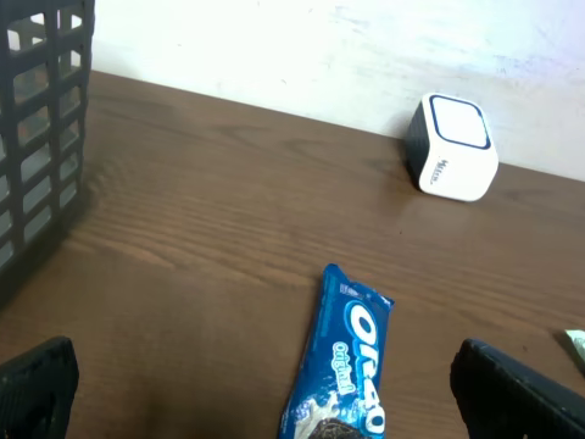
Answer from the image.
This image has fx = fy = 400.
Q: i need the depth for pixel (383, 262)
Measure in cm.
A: Approximately 37.4 centimetres.
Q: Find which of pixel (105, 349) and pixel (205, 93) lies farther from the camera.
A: Pixel (205, 93) is more distant.
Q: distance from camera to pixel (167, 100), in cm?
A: Looks like 53.1 centimetres.
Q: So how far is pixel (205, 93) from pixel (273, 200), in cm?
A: Roughly 26.2 centimetres in a straight line.
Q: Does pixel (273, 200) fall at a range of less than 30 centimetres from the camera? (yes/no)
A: no
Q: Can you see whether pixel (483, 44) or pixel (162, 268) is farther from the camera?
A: That's pixel (483, 44).
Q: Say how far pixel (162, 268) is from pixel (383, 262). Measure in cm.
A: Approximately 19.8 centimetres.
